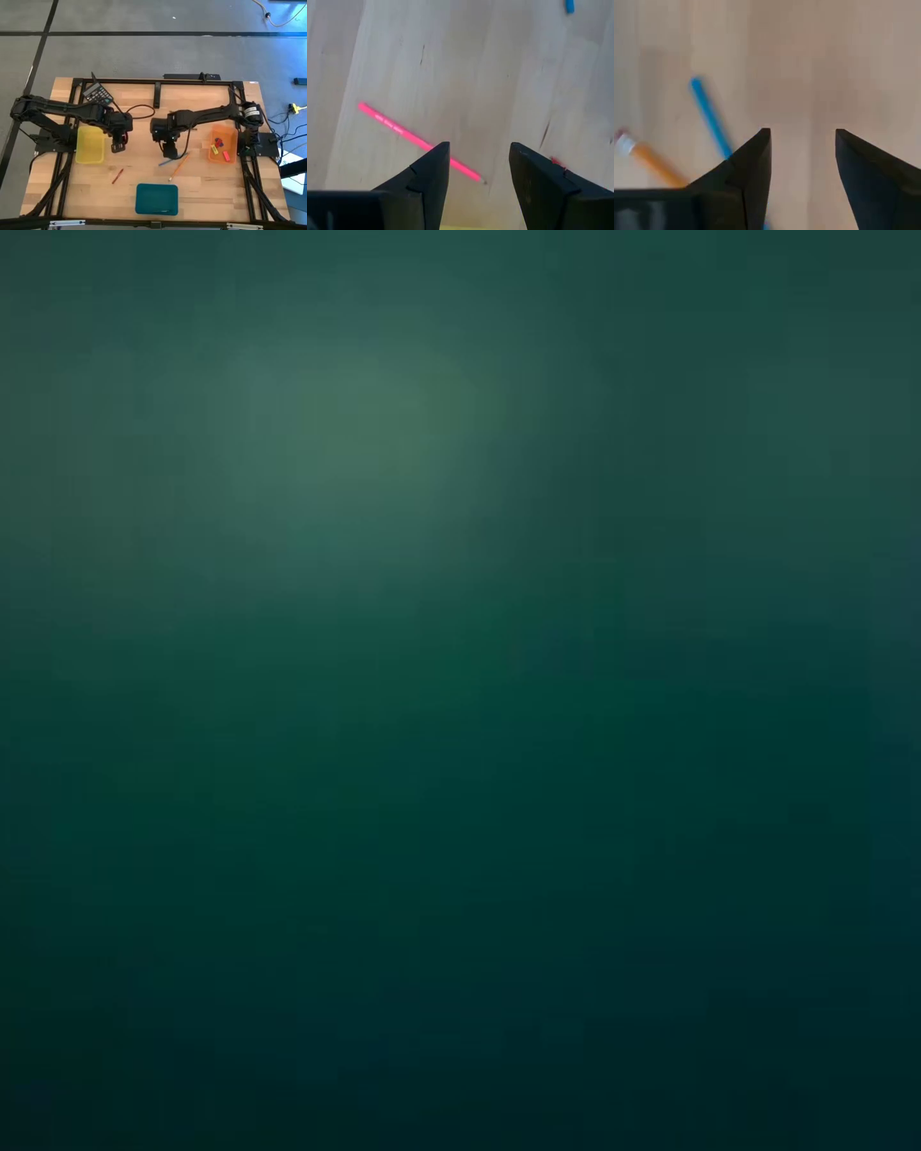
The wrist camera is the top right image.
| the blue pen @ 711,118 from gripper fingertips | 4.1in |
| up-down alignment to the orange pencil @ 648,155, tool frame | Down 2.4in |
| TCP approach offset of the orange pencil @ 648,155 | 3.0in |
